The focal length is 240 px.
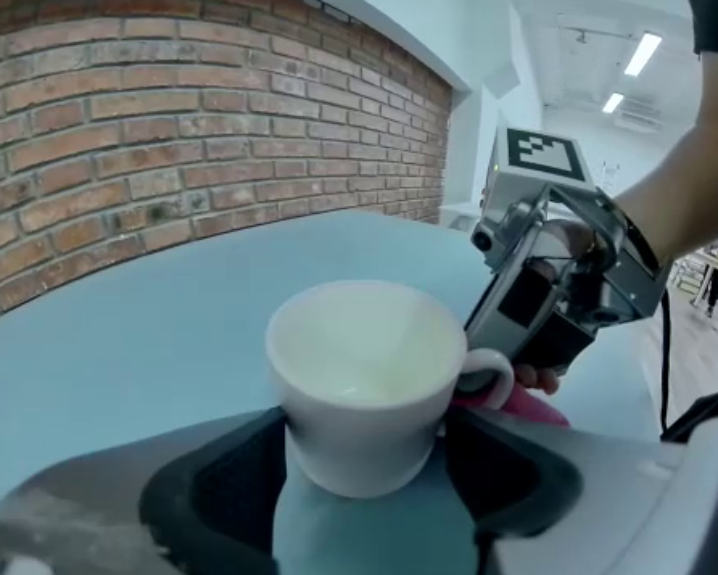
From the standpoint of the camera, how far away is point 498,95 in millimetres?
949

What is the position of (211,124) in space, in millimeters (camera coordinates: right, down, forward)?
(-292, -325, 385)

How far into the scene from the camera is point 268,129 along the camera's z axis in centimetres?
47.7

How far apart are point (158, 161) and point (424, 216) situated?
1.058m

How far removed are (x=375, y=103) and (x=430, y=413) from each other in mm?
864

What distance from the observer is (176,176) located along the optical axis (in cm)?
37.4

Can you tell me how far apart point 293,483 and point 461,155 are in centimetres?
130.1

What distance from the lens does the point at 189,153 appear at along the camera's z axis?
14.79 inches

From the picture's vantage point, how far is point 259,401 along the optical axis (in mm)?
163

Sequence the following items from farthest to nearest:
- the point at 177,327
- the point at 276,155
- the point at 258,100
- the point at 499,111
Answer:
the point at 499,111 → the point at 276,155 → the point at 258,100 → the point at 177,327

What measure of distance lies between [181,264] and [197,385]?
265 millimetres

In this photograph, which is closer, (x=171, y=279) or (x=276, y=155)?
(x=171, y=279)

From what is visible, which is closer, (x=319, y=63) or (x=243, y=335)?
(x=243, y=335)

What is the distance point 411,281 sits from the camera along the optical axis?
0.342m

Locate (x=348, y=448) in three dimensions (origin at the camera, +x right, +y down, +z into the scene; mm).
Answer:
(-3, 53, 72)

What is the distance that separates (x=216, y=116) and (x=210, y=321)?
1.393 ft

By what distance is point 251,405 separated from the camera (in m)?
0.160

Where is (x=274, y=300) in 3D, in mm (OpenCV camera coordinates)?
(-102, 16, 283)

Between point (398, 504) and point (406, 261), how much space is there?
0.346 metres

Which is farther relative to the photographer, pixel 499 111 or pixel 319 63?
pixel 499 111

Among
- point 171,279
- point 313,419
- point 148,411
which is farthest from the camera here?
point 171,279

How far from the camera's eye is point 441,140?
3.325 feet

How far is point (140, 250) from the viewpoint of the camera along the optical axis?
36.7 centimetres
